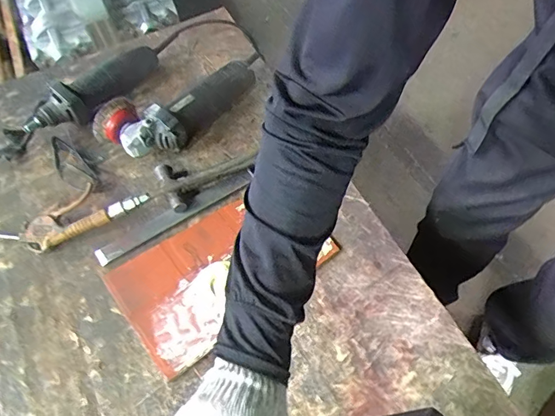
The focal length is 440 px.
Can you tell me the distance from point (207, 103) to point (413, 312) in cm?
47.0

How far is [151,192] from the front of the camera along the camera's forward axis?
68.4 centimetres

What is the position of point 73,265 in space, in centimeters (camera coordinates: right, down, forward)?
(-30.6, 8.7, 65.6)

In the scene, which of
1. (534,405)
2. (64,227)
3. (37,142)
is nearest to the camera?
(64,227)

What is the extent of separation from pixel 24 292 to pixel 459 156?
0.71 m

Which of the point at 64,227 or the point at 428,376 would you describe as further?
the point at 64,227

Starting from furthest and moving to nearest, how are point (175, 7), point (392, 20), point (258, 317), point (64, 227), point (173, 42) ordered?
point (175, 7)
point (173, 42)
point (64, 227)
point (258, 317)
point (392, 20)

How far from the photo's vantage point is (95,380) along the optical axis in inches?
22.35

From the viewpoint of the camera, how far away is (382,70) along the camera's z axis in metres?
0.31

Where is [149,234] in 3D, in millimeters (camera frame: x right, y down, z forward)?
(-197, 40, 672)

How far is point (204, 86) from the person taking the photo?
0.73 meters

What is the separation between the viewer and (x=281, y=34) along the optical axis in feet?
5.16

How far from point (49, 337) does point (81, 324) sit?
4.5 cm

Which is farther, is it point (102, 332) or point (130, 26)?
point (130, 26)

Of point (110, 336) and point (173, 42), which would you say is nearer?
point (110, 336)

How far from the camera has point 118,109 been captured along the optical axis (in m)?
0.71

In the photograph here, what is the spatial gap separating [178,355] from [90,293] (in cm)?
16.7

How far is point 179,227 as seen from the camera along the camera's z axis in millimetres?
679

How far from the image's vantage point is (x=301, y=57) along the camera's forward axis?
1.111 ft

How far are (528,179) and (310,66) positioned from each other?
1.566 feet

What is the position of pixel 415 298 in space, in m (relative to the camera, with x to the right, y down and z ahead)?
(0.193, 0.127, 0.611)

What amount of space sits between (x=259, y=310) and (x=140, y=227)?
412 mm

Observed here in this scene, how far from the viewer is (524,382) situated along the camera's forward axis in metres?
0.99
